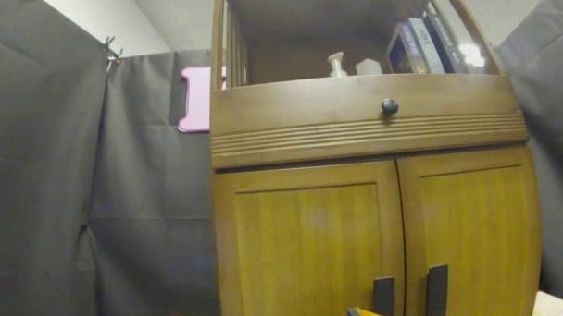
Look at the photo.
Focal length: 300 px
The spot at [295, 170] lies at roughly 435 mm from the camera.
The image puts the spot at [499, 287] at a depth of 323 mm.
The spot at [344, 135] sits 444 mm from the camera.
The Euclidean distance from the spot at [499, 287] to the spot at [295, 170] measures 394 mm.
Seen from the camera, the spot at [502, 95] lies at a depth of 382 mm.
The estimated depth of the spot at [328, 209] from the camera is 413 mm.
